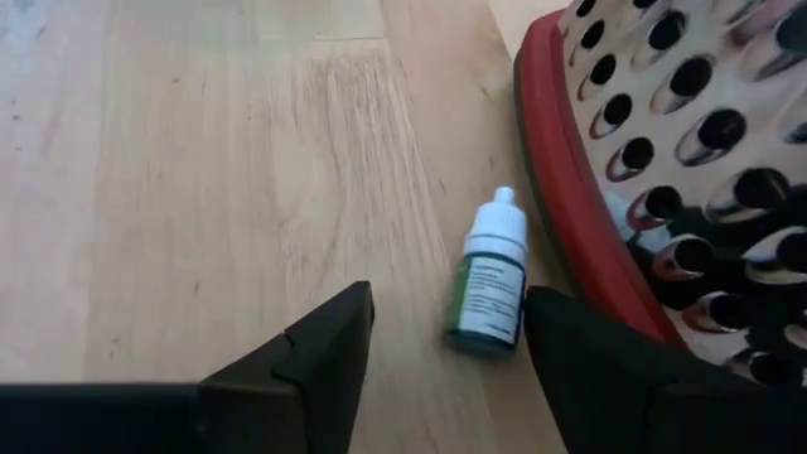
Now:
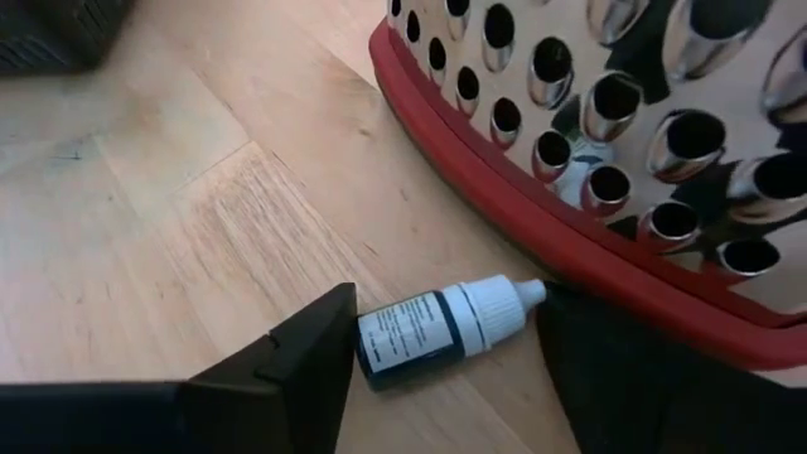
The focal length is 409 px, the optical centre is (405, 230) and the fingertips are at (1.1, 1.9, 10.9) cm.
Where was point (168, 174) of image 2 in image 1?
[301, 21]
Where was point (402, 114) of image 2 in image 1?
[527, 100]
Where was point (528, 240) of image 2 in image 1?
[573, 248]
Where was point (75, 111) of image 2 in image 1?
out of view
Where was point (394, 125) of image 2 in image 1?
[511, 103]
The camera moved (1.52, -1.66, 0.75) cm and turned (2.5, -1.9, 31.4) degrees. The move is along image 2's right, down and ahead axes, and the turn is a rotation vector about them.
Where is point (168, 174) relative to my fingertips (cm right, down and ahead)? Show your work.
In image 1: (301, 21)
Lens distortion: small
With the camera's turn undone = (301, 21) rotated by (-2.5, 1.9, -31.4) degrees = (230, 123)
Parallax in x = 230 − 168 = 62 px
Pixels from centre = 230 − 405 = -175 px
Depth = (focal length × move right − pixels from centre × move ahead) ÷ parallax = (409 × 1.52 − (-175) × 0.75) ÷ 62 = (621.68 − (-131.25)) ÷ 62 = 752.93 ÷ 62 = 12.1 cm
Right of the camera = (x − centre x) × depth ÷ focal length = (168 − 405) × 12.1 ÷ 409 = -7.0 cm
Down from the camera = (y − centre y) × depth ÷ focal length = (174 − 230) × 12.1 ÷ 409 = -1.7 cm
Offset = (right, down, depth) − fingertips = (-7.0, -1.7, 12.1) − (1.1, 1.9, 10.9) = (-8.1, -3.6, 1.2) cm
Between the fingers? no
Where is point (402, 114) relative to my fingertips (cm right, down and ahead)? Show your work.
In image 1: (527, 100)
Lens distortion: small
With the camera's turn undone = (527, 100) rotated by (-2.5, 1.9, -31.4) degrees = (459, 70)
Parallax in x = 459 − 402 = 57 px
Pixels from centre = 459 − 405 = 54 px
Depth = (focal length × move right − pixels from centre × move ahead) ÷ parallax = (409 × 1.52 − 54 × 0.75) ÷ 57 = (621.68 − 40.5) ÷ 57 = 581.18 ÷ 57 = 10.2 cm
Right of the camera = (x − centre x) × depth ÷ focal length = (402 − 405) × 10.2 ÷ 409 = -0.1 cm
Down from the camera = (y − centre y) × depth ÷ focal length = (114 − 230) × 10.2 ÷ 409 = -2.9 cm
Offset = (right, down, depth) − fingertips = (-0.1, -2.9, 10.2) − (1.1, 1.9, 10.9) = (-1.2, -4.8, -0.7) cm
Between the fingers? no
